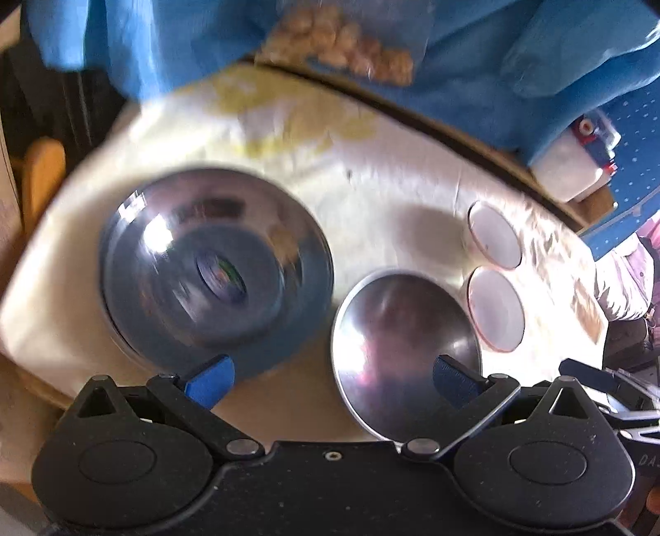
<question>Can you see whether pixel (168, 453) or pixel (278, 83) is farther from the camera?</question>
<answer>Pixel (278, 83)</answer>
<question>What's the depth to pixel (248, 373) in m?</question>
<answer>Around 0.170 meters</answer>
<question>What's the z-distance of pixel (374, 305) from the camera in m?</question>
<answer>Around 0.210 meters</answer>
<question>Is pixel (309, 175) more in the foreground than pixel (380, 496)?</question>
<answer>No</answer>
